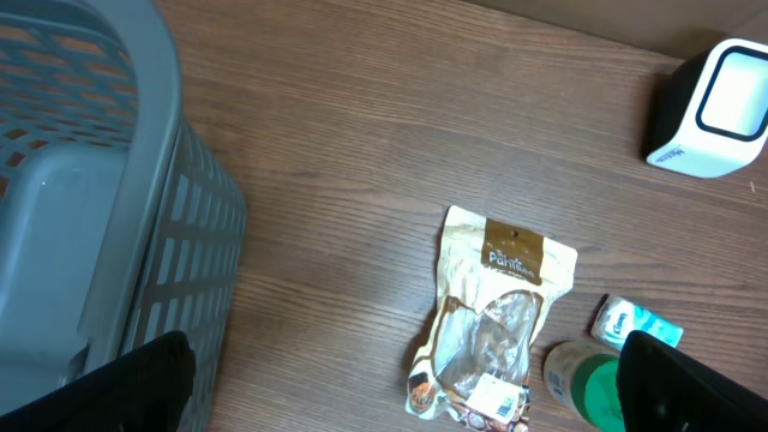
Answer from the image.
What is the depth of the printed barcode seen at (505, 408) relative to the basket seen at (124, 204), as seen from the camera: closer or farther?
farther
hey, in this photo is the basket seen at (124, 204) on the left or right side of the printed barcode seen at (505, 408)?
left
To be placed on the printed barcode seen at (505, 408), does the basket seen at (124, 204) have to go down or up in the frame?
down
